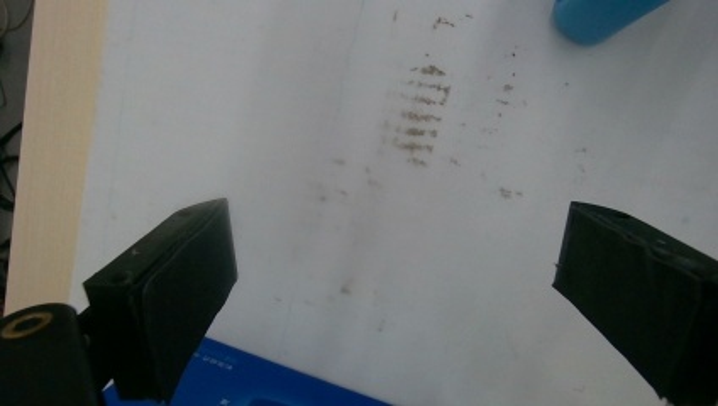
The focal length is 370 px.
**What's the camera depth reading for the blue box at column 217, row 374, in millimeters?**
about 280 millimeters

